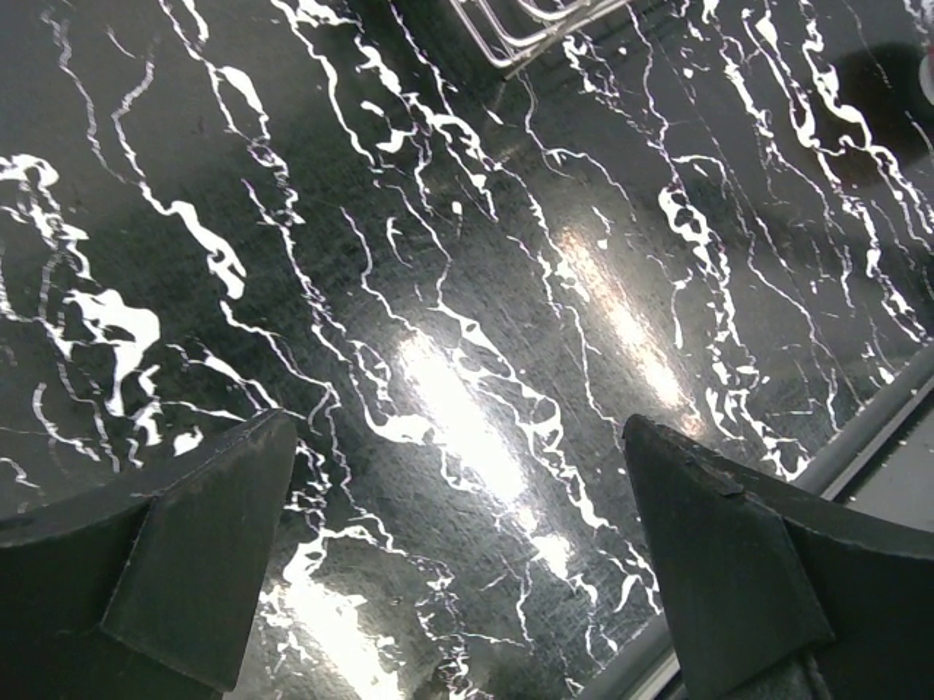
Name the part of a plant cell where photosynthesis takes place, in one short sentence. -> Photosynthesis takes place in the chloroplasts.
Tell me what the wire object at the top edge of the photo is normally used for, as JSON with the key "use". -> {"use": "holding or supporting items"}
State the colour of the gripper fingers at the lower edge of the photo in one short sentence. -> The gripper fingers are dark grey.
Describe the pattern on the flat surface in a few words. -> White marble-like veins
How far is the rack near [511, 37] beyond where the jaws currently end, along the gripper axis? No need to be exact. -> 27 cm
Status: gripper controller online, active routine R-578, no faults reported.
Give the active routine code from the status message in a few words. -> Routine R-578
